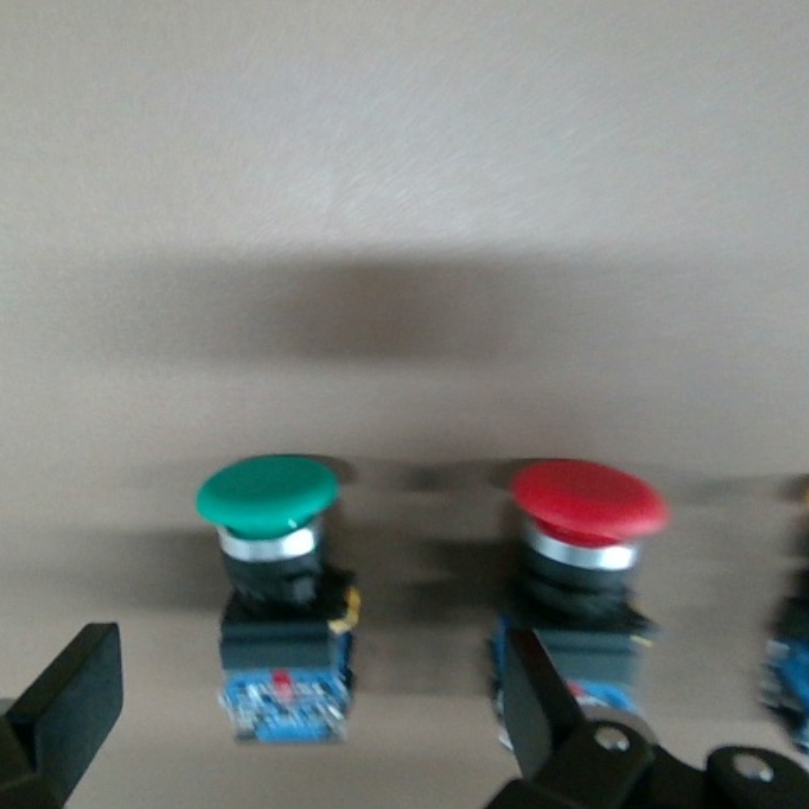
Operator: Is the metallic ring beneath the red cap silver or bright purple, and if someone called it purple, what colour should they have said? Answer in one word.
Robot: Silver
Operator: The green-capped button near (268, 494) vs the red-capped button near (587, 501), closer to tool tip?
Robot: the green-capped button
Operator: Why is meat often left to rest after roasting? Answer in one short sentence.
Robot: Resting helps the meat keep its juices when it is cut.
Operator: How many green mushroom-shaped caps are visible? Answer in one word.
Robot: One
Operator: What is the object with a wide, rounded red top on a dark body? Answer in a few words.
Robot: A mushroom-head push button
